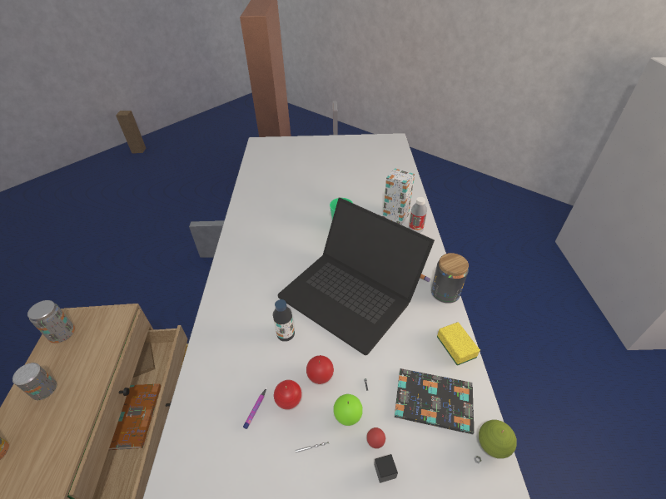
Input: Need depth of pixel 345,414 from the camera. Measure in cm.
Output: 85.9cm.
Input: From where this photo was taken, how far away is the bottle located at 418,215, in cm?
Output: 133.6cm.
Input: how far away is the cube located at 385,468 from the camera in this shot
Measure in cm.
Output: 79.4cm.
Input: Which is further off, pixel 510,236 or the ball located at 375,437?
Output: Pixel 510,236.
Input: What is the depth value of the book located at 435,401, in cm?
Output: 92.2cm.
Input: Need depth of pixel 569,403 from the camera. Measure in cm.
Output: 179.0cm.
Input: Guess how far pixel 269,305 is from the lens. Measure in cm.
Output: 116.0cm.
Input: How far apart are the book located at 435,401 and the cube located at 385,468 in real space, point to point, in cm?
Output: 20.9cm.
